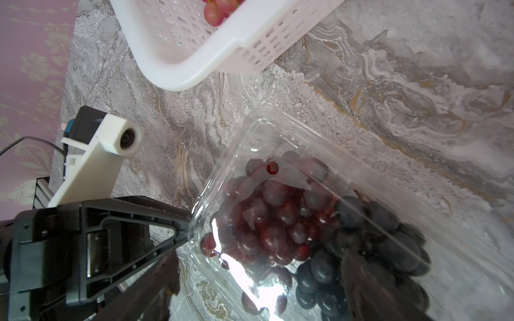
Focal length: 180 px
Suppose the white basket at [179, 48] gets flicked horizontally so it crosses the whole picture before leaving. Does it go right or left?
right
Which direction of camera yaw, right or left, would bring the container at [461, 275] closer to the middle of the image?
right
